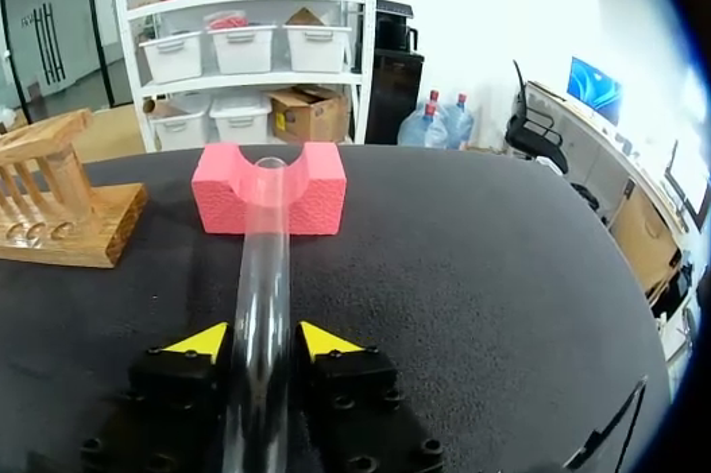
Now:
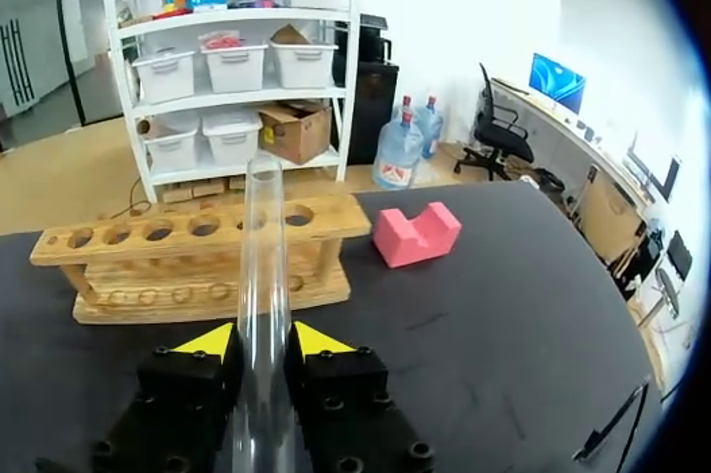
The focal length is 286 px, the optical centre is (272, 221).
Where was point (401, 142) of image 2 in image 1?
[421, 136]
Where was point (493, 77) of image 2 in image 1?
[529, 80]
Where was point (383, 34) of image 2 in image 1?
[409, 22]
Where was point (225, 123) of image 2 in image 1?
[234, 106]
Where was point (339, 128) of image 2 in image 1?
[355, 117]
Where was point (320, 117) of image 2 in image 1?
[333, 105]
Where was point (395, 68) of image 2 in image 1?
[421, 58]
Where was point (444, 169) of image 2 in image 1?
hidden
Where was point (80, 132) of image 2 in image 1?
[108, 113]
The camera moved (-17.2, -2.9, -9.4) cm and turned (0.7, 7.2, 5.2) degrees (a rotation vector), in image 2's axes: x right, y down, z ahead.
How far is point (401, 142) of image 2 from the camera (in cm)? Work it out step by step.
Same point in image 1: (421, 136)
Lens distortion: too large to triangulate
Depth ≈ 141.8 cm
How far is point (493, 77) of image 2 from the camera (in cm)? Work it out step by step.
Same point in image 1: (529, 80)
Lens distortion: too large to triangulate
Depth ≈ 175.1 cm
